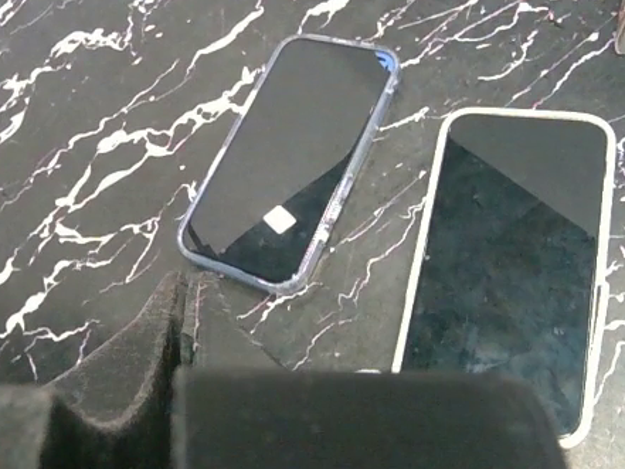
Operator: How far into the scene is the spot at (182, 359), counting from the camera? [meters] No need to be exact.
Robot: In camera coordinates, the spot at (182, 359) has a depth of 0.09 m.
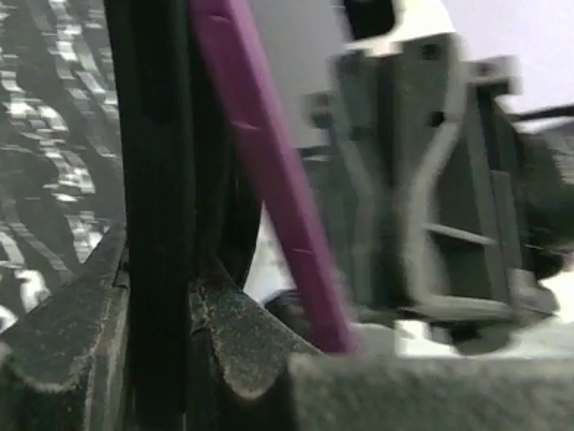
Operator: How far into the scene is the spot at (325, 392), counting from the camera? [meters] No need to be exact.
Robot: In camera coordinates, the spot at (325, 392) has a depth of 0.04 m.
